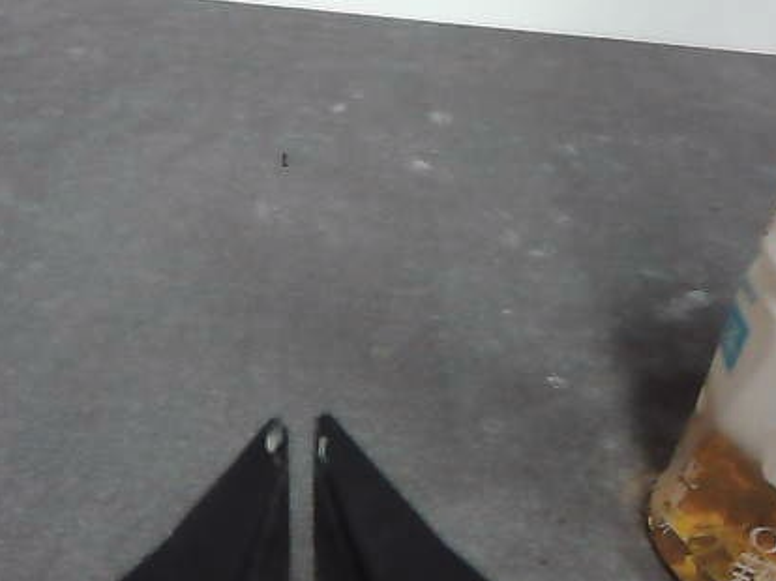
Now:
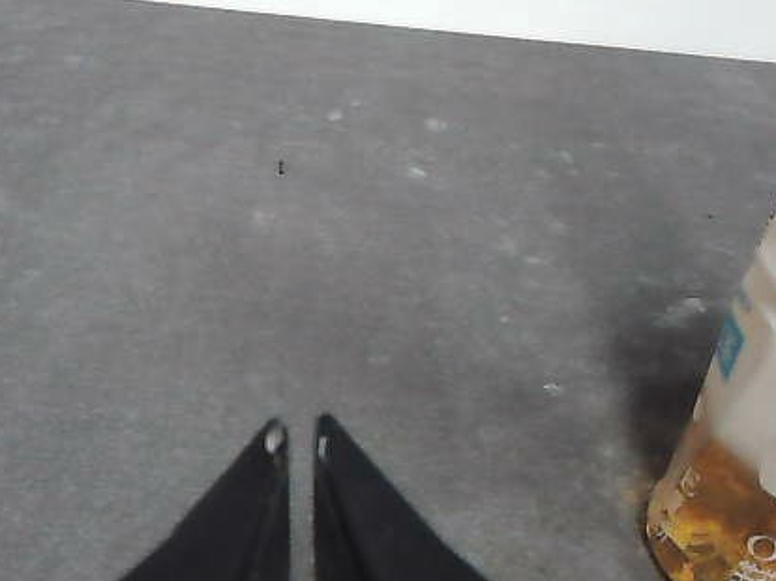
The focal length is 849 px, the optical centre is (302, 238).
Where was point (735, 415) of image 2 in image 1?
[739, 407]
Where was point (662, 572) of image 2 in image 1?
[664, 564]
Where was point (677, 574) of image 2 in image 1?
[679, 566]
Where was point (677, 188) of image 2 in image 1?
[681, 180]
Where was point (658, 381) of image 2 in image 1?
[662, 373]
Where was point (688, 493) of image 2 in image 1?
[691, 485]
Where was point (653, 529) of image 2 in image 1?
[655, 521]
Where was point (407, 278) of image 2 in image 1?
[410, 270]
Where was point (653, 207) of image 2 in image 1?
[657, 199]
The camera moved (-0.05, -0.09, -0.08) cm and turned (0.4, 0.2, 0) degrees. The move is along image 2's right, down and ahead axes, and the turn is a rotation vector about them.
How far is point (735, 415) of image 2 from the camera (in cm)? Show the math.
Match in image 1: (739, 407)
Lens distortion: small
Corrected for the turn = (739, 407) rotated by (-0.4, -0.2, 0) degrees = (736, 413)
Disparity in y = 413 - 415 = -2 px, too small to triangulate
Estimated depth ~ 22.1 cm
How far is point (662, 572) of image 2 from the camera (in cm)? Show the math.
Match in image 1: (664, 564)
Lens distortion: small
Corrected for the turn = (664, 564) rotated by (-0.4, -0.2, 0) degrees = (661, 570)
Disparity in y = 570 - 572 = -2 px, too small to triangulate
Estimated depth ~ 26.1 cm
